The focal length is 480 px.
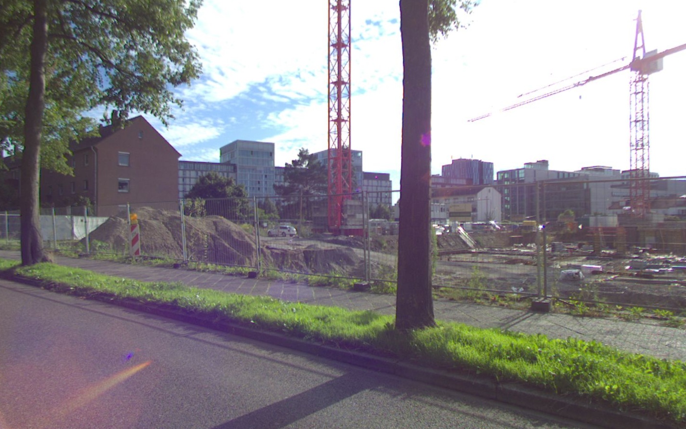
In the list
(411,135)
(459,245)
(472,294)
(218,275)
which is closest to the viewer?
(411,135)

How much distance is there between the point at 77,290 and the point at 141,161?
44940mm

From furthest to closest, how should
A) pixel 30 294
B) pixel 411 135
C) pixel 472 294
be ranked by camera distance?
pixel 472 294 > pixel 30 294 > pixel 411 135

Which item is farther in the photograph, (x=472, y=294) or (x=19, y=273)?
(x=472, y=294)

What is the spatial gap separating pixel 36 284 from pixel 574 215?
11730 millimetres

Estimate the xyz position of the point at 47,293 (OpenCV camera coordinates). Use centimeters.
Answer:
(-640, 166, 1011)

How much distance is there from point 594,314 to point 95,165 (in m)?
45.1

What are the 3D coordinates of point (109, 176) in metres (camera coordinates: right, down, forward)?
(-24.17, -3.83, 48.58)

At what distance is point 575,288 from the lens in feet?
92.5

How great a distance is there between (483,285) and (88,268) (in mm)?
23009

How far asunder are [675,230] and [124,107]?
76.7m

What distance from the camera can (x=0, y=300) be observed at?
9.14 m

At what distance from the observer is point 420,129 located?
541cm

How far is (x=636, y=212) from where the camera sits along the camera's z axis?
82.6 m

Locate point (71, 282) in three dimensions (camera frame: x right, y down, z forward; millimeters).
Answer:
(-6302, 1530, 10880)

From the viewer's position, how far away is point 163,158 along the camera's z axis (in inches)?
2107

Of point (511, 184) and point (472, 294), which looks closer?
point (511, 184)

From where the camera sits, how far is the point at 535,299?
27.3 feet

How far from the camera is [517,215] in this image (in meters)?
8.16

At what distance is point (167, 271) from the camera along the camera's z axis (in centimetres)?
1343

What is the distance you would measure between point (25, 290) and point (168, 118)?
7.60 metres

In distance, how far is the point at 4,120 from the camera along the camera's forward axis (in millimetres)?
22654

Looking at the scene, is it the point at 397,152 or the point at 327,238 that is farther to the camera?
the point at 327,238
